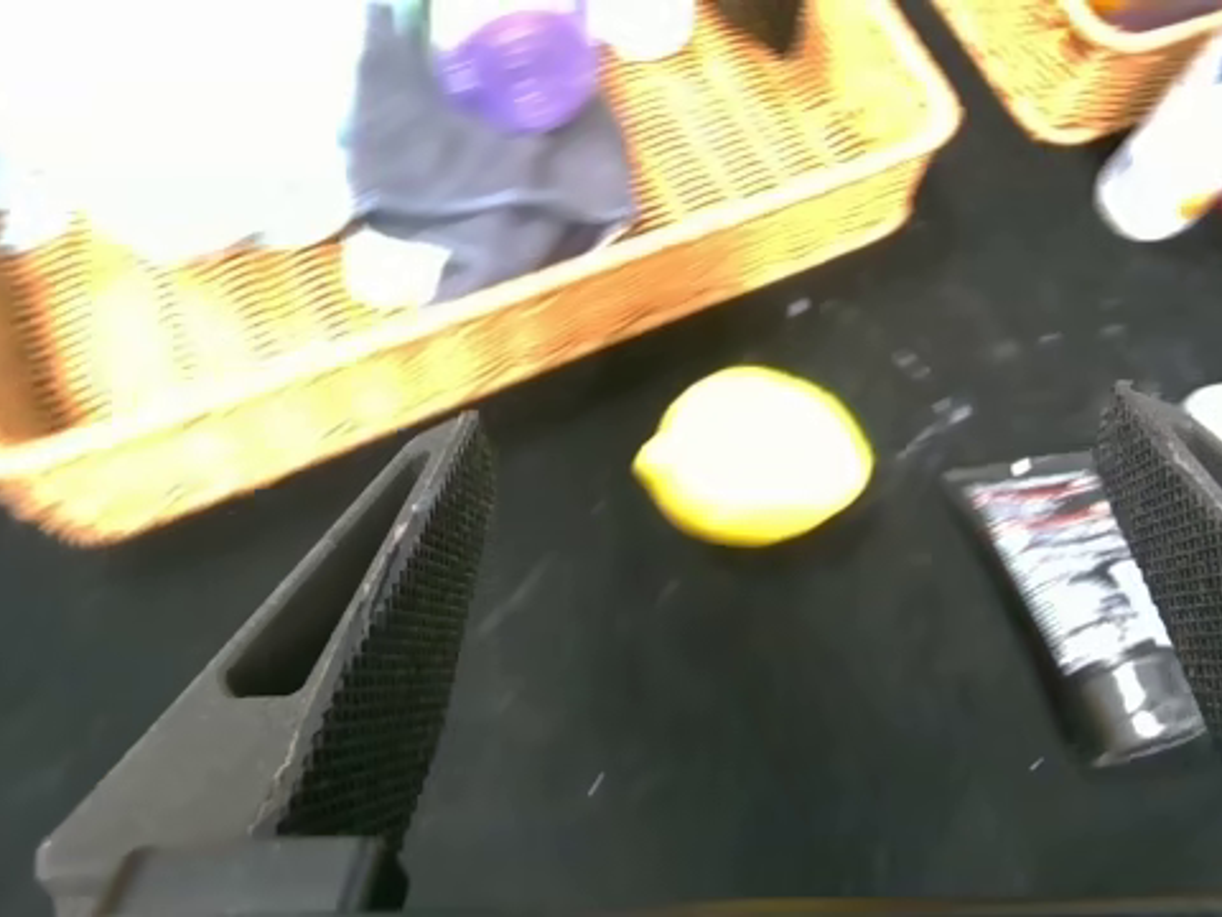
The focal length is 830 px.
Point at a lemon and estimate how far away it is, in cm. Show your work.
Position in the image: (752, 467)
Opposite edges: (665, 515), (837, 400)
Span in pixels = sqrt((837 - 665)**2 + (515 - 400)**2) = 207 px
Actual span ~ 8.0 cm
Depth = focal length * actual span / span in pixels = 830 * 8.0 / 207 = 32.1 cm
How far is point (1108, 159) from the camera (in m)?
0.454
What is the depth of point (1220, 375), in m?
0.409
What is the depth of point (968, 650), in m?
0.341
